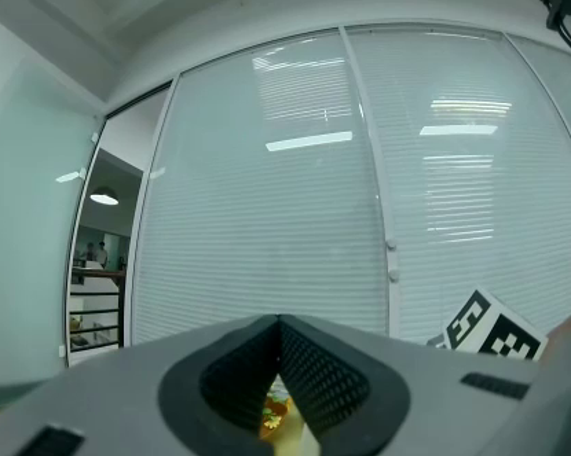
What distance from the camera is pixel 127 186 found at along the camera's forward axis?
2.527m

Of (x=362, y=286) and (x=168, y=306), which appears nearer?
(x=362, y=286)

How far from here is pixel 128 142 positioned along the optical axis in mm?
1548

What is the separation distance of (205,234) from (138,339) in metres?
0.600

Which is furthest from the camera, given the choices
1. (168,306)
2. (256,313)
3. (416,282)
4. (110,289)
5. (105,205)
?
(105,205)

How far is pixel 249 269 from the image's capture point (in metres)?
0.689

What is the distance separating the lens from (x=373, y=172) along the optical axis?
64.9 cm

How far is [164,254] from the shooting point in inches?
31.13

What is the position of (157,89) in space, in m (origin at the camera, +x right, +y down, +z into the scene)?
(-0.863, -0.929, 1.085)

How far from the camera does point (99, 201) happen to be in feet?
7.804

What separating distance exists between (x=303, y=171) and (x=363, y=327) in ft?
1.786

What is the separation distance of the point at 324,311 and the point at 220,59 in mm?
1370

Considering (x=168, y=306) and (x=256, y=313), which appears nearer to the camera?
(x=256, y=313)

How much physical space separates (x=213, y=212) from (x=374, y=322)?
0.669m

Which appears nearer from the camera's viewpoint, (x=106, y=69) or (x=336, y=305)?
(x=336, y=305)

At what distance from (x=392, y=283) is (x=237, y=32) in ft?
5.149

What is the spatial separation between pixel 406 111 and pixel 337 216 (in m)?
0.498

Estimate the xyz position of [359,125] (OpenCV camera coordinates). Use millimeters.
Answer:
(276, -373, 687)

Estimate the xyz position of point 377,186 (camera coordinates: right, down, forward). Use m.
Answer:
(0.297, -0.132, 0.630)

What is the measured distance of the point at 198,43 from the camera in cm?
103.9

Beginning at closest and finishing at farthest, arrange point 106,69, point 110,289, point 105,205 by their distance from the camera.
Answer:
point 106,69
point 110,289
point 105,205

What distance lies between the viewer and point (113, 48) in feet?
3.782

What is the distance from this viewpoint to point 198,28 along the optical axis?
3.630ft
